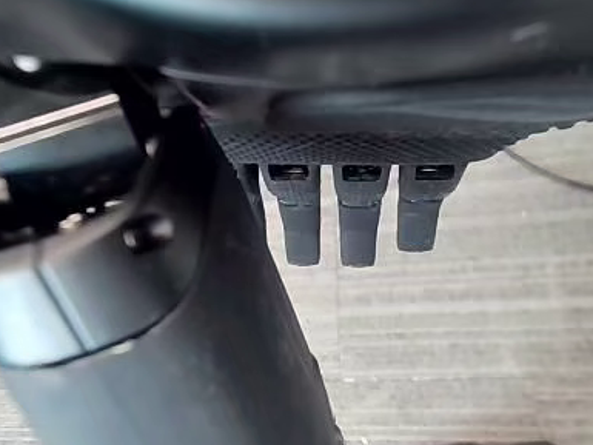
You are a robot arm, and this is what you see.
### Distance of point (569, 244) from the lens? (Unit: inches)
22.4

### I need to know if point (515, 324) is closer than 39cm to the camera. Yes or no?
No

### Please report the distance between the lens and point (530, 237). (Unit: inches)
23.0

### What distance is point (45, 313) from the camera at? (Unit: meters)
0.056

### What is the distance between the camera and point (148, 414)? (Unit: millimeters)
63

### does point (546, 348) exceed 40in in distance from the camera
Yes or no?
No

